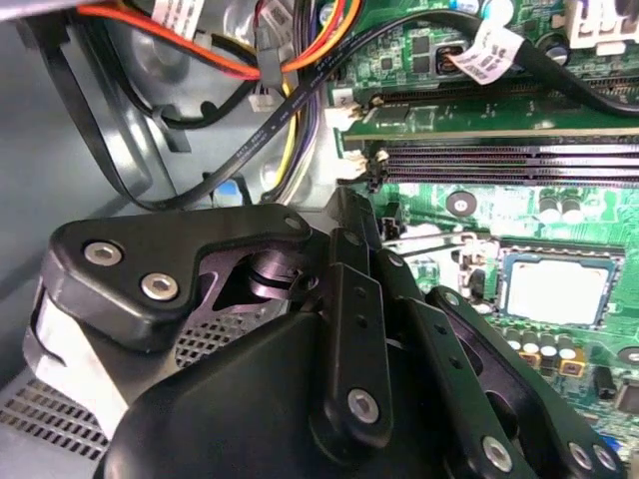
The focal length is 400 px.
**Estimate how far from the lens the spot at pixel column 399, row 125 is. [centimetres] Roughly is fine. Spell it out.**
Twelve centimetres

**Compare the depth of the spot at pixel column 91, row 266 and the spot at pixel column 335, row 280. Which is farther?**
The spot at pixel column 335, row 280

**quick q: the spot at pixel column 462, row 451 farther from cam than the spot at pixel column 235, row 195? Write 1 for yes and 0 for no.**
0

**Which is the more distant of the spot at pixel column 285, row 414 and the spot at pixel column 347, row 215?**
The spot at pixel column 347, row 215

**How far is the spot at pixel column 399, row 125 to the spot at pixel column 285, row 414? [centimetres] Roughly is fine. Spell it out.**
Nine centimetres

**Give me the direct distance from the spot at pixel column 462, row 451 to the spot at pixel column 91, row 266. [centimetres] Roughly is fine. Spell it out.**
Seven centimetres

